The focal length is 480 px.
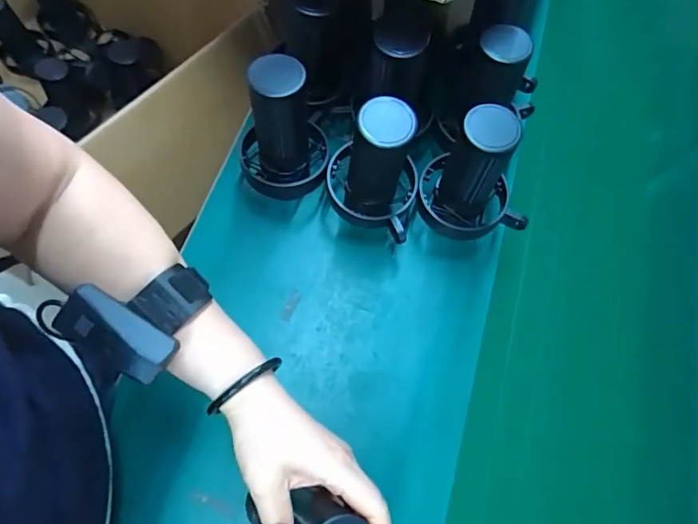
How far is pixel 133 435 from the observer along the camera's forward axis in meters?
0.459

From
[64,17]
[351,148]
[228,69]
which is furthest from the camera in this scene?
[64,17]

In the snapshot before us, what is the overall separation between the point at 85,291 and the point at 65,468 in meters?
0.132

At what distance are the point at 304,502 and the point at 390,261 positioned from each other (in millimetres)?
285

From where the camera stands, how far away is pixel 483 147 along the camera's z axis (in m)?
0.427

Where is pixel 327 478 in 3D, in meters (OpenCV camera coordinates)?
(-0.014, 0.140, 0.311)

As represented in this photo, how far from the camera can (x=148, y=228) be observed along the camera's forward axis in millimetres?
331

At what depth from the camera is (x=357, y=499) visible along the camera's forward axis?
0.311m

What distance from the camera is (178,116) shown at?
72.9 cm

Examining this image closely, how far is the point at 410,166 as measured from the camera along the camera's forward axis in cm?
52.7

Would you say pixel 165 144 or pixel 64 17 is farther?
pixel 64 17

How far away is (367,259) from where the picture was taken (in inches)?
21.99

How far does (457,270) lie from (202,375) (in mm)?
327

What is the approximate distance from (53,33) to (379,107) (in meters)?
0.914

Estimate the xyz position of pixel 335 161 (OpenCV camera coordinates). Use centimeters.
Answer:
(-1.5, -11.2, 53.7)

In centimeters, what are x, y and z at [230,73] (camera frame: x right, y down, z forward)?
(-16.5, -26.1, 66.7)

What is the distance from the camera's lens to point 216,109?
714 mm

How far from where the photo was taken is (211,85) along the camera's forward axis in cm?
68.6

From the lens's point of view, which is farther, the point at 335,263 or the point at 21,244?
the point at 335,263

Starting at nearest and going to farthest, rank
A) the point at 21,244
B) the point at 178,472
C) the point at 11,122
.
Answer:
the point at 11,122 → the point at 21,244 → the point at 178,472

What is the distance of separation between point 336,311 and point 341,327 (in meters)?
0.022

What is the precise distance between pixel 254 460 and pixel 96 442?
16.2cm

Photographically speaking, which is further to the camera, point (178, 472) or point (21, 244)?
point (178, 472)
